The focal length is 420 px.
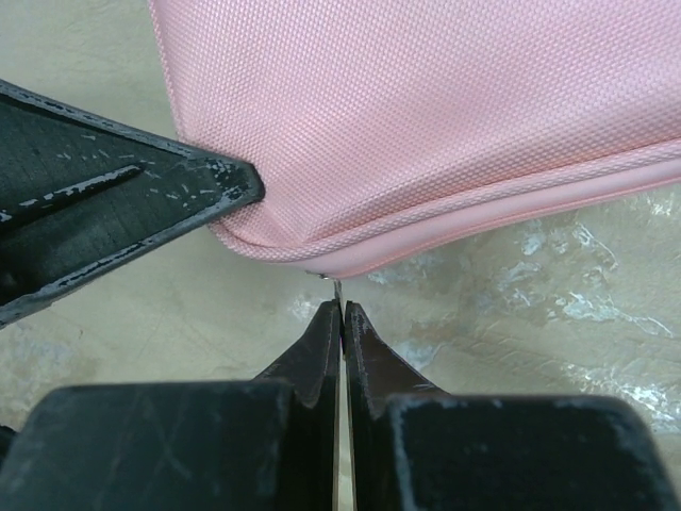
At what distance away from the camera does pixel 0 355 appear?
31.4cm

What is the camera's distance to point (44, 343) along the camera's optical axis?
299 mm

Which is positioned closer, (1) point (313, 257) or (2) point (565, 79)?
(2) point (565, 79)

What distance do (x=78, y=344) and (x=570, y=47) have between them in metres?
0.33

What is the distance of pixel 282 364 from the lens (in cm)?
8.9

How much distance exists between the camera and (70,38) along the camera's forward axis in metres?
0.28

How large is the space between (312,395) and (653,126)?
0.11 metres

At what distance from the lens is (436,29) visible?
11.1cm

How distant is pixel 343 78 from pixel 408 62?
0.02 m

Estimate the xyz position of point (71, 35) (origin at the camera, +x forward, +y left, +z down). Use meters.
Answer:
(0.276, 0.185, -0.151)

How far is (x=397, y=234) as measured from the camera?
0.399ft

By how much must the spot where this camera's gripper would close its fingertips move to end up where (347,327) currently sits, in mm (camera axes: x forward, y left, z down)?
(-33, -1, 0)

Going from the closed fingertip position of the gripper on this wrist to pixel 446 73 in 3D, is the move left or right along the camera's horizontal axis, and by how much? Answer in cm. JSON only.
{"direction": "right", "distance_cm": 2.8}

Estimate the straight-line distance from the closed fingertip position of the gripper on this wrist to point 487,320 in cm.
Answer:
9.0

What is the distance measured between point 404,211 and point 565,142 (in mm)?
45

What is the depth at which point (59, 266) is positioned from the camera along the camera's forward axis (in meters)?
0.11

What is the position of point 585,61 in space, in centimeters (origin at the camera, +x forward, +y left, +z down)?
(10.6, -6.1, -5.2)

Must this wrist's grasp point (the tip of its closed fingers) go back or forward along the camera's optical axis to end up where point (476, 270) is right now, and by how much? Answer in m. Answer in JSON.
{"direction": "forward", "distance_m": 0.056}

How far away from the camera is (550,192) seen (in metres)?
0.11

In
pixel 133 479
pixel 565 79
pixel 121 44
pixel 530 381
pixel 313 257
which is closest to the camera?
pixel 133 479

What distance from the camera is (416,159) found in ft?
0.38

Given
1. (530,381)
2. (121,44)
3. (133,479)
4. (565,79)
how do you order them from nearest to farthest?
(133,479)
(565,79)
(530,381)
(121,44)

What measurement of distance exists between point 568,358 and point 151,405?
20.4 centimetres

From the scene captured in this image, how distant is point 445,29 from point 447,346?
148 millimetres

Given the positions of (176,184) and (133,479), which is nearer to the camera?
(133,479)

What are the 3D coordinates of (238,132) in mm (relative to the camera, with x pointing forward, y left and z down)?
(131, 35, -41)

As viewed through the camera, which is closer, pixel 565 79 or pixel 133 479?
pixel 133 479
